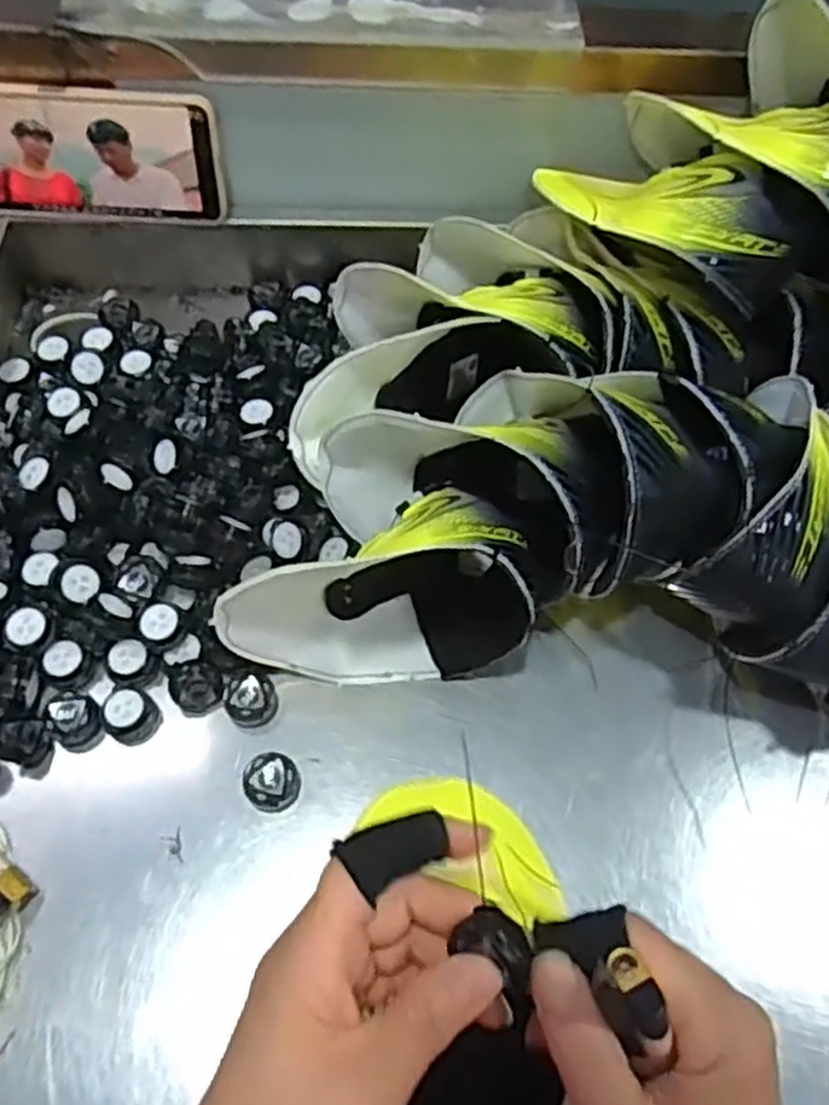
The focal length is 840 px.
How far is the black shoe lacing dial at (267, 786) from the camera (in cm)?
43.3
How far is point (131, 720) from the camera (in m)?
0.443
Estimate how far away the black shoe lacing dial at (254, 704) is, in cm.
45.7
